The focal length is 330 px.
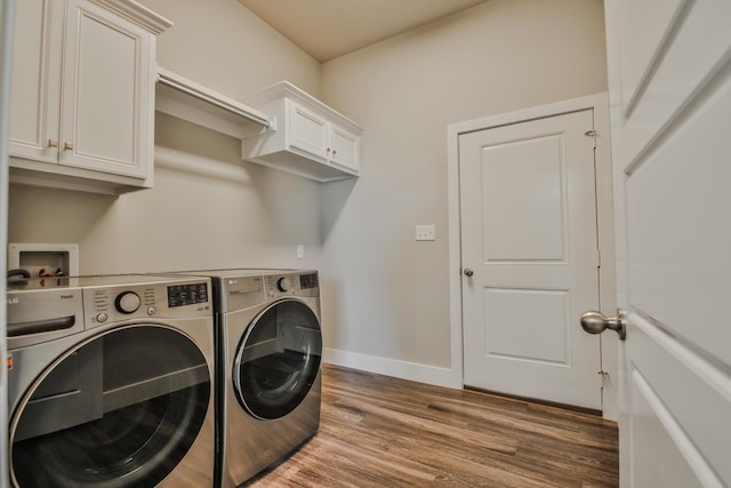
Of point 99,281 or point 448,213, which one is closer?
point 99,281

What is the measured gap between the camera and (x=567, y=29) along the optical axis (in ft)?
7.20

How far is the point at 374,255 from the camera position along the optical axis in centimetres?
288

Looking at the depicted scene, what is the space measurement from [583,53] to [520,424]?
2.38 metres

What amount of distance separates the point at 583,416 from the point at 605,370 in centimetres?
32

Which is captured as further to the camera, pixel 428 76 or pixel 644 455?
pixel 428 76

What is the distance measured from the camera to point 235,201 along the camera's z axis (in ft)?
7.67

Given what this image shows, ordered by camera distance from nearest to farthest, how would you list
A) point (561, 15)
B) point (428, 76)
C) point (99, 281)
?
1. point (99, 281)
2. point (561, 15)
3. point (428, 76)

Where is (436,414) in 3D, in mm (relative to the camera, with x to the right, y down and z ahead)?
(453, 1080, 2086)

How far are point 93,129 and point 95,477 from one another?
124 cm

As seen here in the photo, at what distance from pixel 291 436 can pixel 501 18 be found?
3035 mm

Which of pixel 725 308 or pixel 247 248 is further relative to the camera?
pixel 247 248

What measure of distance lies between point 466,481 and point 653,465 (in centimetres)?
115

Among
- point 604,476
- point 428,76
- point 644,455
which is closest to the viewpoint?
point 644,455

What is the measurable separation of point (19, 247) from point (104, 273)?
332 millimetres

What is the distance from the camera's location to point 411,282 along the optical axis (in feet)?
8.89

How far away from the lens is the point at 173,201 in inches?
77.1

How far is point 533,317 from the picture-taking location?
2.27m

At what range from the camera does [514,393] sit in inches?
91.4

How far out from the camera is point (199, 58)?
2123mm

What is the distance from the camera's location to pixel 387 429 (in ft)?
6.25

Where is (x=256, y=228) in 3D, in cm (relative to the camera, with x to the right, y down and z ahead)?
(-83, -12, 249)

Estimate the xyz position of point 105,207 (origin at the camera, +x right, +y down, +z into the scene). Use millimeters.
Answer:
(-1312, -185, 1659)
